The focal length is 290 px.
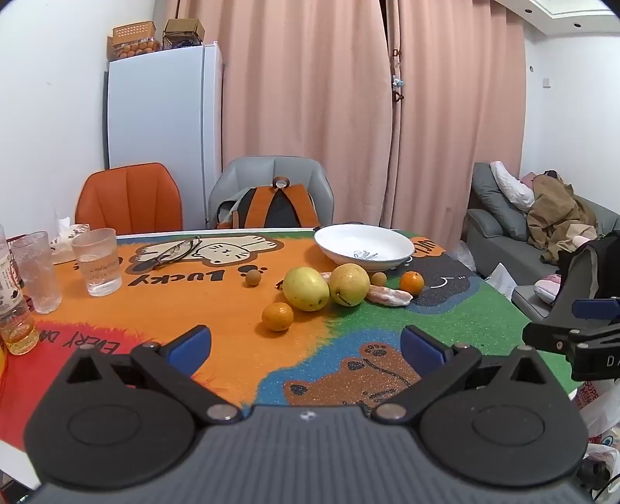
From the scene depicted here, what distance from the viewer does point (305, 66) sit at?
146.7cm

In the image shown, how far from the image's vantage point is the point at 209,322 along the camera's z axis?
14.60 inches

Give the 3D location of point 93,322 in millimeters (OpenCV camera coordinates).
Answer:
(-320, 96, 337)

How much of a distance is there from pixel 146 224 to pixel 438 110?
6.294 feet

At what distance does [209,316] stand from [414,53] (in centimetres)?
200.9

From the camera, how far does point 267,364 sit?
1.008 ft

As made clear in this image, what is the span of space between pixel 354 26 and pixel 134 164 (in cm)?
155.3

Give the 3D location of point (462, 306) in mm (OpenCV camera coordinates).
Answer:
(258, 80, 426)

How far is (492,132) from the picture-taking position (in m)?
1.850

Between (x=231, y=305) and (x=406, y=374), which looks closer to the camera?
(x=406, y=374)

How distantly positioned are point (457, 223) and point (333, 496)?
7.887ft

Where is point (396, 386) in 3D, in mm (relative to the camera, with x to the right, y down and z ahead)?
(97, 138, 279)

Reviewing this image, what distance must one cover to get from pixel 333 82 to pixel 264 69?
0.425m

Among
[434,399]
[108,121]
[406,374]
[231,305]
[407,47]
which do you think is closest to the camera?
[434,399]

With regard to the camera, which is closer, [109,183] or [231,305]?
[231,305]

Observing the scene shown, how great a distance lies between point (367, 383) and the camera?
28.5cm

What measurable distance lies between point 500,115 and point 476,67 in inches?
18.27

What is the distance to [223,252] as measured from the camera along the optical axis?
594 mm

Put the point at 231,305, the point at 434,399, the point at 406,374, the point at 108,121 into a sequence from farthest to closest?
the point at 108,121
the point at 231,305
the point at 406,374
the point at 434,399

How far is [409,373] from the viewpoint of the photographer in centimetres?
29.6

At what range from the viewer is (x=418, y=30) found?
140.0 cm

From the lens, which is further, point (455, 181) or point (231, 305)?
point (455, 181)

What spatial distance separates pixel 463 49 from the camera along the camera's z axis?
149.3cm
